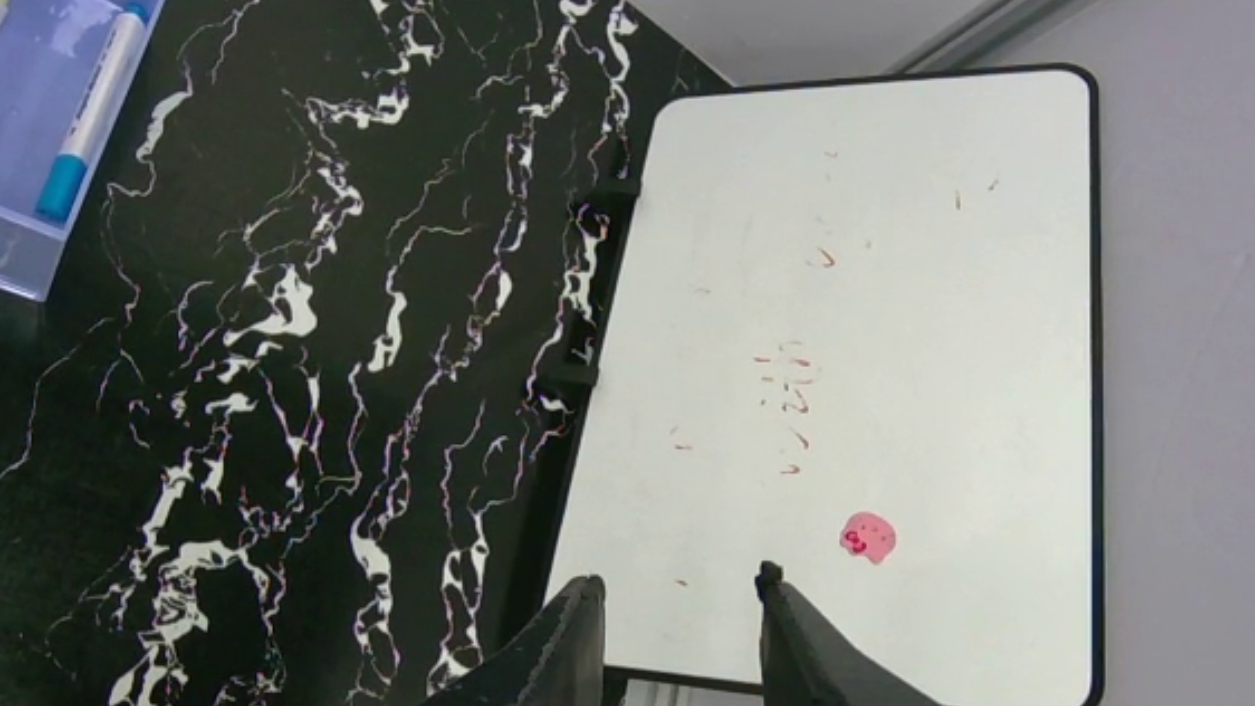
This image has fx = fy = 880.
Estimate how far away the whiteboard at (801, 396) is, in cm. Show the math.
Actual size: about 29.3 cm
Edges: (590, 396), (1099, 396)
Size in the image = 1099 - 590 = 509 px
Distance from the camera = focal length * actual size / size in the image = 880 * 29.3 / 509 = 50.7 cm
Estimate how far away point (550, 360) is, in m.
0.566
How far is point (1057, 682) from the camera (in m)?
0.414
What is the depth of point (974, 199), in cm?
53.2
